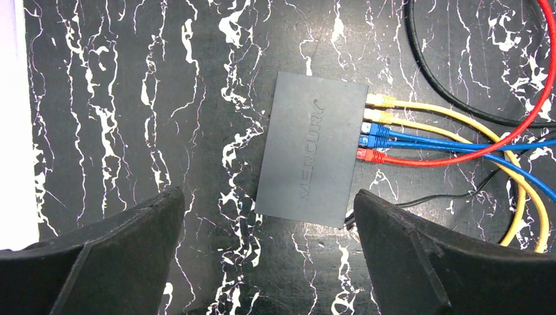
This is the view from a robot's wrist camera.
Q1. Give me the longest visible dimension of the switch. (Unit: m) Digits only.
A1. 0.156

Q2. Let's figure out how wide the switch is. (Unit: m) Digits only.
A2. 0.099

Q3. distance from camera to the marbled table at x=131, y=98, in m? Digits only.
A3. 0.343

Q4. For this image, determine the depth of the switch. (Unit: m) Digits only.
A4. 0.308

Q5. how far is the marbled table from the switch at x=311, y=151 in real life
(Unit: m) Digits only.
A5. 0.226

